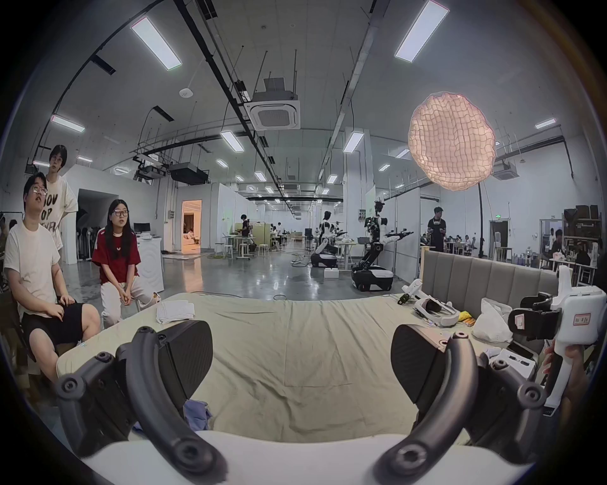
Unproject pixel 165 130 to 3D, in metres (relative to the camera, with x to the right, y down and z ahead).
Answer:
(-5.244, -4.281, 4.511)

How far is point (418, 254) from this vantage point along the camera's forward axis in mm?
2647

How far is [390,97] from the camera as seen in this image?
3653 mm

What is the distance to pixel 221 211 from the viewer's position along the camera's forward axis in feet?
21.84

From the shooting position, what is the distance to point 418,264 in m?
2.67

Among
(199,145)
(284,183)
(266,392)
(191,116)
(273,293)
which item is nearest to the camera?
(266,392)

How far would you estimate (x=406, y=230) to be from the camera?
270.8cm

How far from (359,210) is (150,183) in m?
8.32

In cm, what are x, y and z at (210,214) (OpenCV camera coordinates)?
(-377.3, -117.3, 655.4)

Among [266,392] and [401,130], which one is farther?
[401,130]

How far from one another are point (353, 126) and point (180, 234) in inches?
314.46

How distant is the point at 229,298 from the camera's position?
3.784 ft

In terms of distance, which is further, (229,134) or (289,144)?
(289,144)

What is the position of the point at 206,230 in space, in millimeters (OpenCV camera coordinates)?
(-3919, -534, 6537)

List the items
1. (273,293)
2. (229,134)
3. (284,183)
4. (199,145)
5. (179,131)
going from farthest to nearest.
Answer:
(284,183)
(199,145)
(179,131)
(229,134)
(273,293)

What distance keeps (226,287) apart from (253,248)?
4181 mm

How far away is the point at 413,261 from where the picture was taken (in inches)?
110.30

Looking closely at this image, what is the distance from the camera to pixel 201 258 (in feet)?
17.60

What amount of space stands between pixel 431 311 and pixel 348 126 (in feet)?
22.21

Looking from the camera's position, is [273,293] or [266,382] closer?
[266,382]

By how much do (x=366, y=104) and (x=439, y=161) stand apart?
481.2cm

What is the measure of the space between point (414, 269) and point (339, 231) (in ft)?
8.29

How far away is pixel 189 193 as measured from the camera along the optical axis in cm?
638.6
